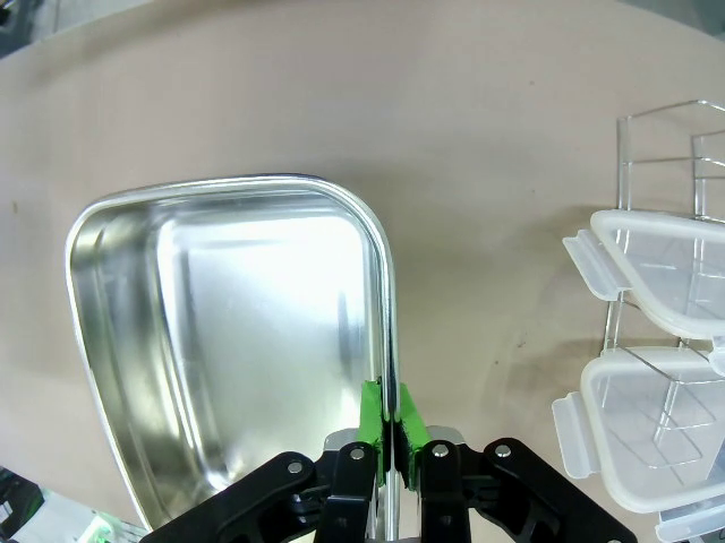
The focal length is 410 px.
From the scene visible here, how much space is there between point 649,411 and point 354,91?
0.394 m

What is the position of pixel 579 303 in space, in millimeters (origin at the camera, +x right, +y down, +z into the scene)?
(177, 18, 304)

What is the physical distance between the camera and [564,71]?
0.878 ft

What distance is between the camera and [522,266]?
11.92 inches

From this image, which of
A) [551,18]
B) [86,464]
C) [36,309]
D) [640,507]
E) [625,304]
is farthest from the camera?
[86,464]

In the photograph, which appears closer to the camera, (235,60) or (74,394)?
(235,60)

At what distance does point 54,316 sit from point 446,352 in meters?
0.404

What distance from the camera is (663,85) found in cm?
25.7

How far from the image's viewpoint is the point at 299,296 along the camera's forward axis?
0.287m

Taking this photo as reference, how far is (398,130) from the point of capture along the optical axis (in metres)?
0.291

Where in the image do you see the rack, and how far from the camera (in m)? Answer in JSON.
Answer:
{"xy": [670, 147], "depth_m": 0.268}

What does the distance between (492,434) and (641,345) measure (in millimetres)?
159

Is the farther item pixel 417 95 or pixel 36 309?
pixel 36 309

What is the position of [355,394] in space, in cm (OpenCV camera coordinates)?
(-0.6, 8.5, 30.3)

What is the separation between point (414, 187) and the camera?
0.299 meters

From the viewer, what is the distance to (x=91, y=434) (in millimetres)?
385

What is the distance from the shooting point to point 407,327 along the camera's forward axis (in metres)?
0.321

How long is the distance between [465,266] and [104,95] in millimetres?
360

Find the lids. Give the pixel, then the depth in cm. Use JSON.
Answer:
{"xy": [657, 372], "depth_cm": 29.1}
